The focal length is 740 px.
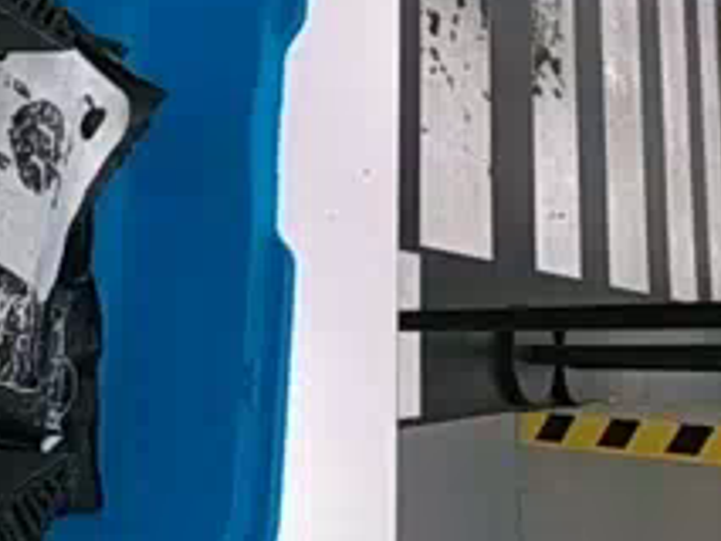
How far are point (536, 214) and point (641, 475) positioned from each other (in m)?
0.888

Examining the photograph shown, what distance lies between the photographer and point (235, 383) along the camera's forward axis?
252mm

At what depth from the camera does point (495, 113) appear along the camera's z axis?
227.7 cm

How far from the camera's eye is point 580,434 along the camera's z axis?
7.059 feet

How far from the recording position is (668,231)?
384.3 centimetres

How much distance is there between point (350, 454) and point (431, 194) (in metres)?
1.572

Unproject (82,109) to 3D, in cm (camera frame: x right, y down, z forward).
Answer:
(-7.6, -4.4, 19.6)

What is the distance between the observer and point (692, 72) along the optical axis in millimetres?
4504

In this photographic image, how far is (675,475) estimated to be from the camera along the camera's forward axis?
6.538 feet

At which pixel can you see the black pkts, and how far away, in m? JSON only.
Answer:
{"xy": [8, 163], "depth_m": 0.165}

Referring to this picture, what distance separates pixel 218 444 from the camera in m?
0.251

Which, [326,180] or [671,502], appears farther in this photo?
[671,502]

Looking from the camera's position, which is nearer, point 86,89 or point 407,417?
point 86,89

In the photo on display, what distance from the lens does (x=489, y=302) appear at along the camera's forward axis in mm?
2165

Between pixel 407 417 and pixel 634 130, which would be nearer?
pixel 407 417

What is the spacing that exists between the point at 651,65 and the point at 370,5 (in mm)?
3738

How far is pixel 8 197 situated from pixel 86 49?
0.189ft

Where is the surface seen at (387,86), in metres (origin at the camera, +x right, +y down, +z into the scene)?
(0.016, -0.115, 0.456)
